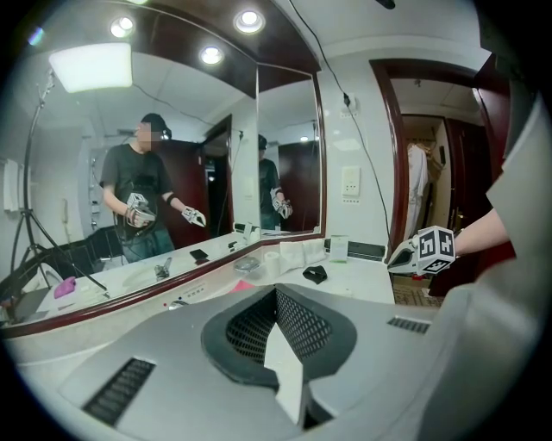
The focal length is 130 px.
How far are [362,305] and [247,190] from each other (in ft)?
3.492

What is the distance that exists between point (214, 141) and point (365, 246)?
6.009 feet

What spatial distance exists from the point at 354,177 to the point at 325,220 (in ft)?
0.924

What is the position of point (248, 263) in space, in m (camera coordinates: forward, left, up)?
(0.511, 0.099, -0.190)

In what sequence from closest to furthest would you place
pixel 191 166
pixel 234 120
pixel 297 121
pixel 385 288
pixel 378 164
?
1. pixel 385 288
2. pixel 378 164
3. pixel 297 121
4. pixel 234 120
5. pixel 191 166

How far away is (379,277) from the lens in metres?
0.458

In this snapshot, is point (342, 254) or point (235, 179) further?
point (235, 179)

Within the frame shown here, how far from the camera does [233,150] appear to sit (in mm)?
1083

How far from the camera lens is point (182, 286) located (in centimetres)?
33.7

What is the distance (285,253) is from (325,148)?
0.611 m

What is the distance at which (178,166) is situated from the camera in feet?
4.389

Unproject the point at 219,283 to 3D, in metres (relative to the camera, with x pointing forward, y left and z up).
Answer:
(0.450, 0.206, -0.256)

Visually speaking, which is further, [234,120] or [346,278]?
[234,120]

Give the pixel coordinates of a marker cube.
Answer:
(429, 252)

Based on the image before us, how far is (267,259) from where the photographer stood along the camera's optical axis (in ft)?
1.740

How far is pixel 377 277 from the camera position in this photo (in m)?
0.461

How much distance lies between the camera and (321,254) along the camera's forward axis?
68.3 centimetres

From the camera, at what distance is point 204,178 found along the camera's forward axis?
1.635 metres
